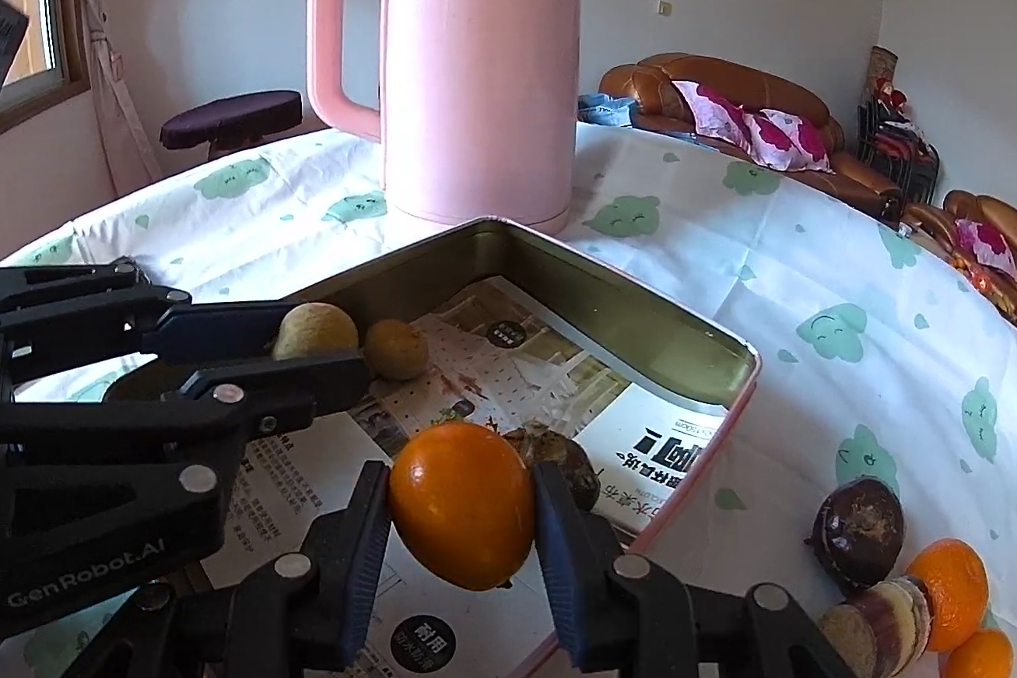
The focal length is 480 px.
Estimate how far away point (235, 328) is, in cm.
13.5
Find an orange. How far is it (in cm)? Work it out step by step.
Position in the image: (461, 498)
Opposite edges: (393, 521), (531, 492)
Apparent span = √((531 - 393)² + (521 - 492)²) = 141 px
Physical span ≈ 3.2 cm
Depth = focal length × physical span / apparent span = 480 × 3.2 / 141 = 10.9 cm
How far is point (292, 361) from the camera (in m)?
0.12
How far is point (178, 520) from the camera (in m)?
0.07
